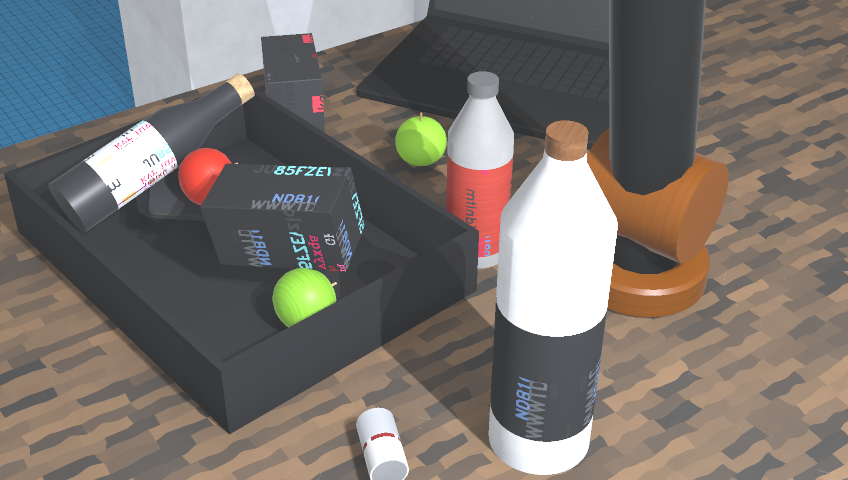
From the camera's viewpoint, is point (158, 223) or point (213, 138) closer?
point (158, 223)

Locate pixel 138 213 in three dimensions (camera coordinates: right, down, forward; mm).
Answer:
(-313, -29, 1276)

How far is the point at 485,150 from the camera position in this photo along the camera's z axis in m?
1.121

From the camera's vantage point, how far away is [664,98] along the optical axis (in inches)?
39.36

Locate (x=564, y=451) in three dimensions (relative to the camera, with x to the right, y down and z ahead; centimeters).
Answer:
(11.7, 17.6, 96.8)

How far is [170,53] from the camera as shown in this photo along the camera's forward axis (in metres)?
2.505

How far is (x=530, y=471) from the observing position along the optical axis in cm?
98.0

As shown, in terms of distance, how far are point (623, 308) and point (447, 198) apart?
0.683 feet

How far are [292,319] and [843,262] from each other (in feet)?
1.902

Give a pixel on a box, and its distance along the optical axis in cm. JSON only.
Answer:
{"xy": [294, 75], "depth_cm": 137.4}

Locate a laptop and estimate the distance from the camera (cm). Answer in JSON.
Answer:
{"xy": [512, 45], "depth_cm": 158.2}

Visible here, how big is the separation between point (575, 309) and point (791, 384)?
309mm

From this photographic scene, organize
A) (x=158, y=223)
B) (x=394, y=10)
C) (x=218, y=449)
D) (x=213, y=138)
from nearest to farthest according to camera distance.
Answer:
(x=218, y=449) < (x=158, y=223) < (x=213, y=138) < (x=394, y=10)

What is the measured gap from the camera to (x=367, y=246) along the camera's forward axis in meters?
1.231

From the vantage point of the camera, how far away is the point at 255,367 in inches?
39.30

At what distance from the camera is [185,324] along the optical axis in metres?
1.128

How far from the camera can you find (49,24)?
327.4 cm

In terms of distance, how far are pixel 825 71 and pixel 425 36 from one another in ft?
1.770

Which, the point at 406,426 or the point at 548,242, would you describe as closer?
the point at 548,242
